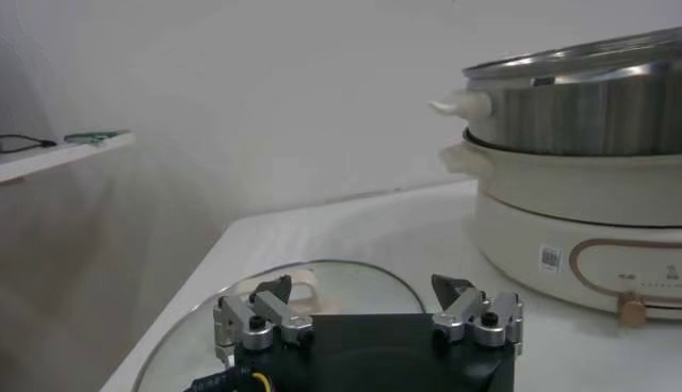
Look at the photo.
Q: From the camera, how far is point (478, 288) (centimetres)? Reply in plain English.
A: Along the camera's viewing axis, point (478, 288) is 37.9 centimetres out.
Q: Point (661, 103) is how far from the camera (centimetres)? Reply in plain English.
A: Seen from the camera, point (661, 103) lies at a depth of 22.7 centimetres.
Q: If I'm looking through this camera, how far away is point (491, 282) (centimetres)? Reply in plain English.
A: The distance between the lens and point (491, 282) is 38.3 centimetres.
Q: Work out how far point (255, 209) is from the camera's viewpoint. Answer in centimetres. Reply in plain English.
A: Point (255, 209) is at a depth of 73.3 centimetres.
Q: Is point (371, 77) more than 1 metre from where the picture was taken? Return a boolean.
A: false
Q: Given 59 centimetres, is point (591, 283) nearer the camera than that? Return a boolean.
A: true
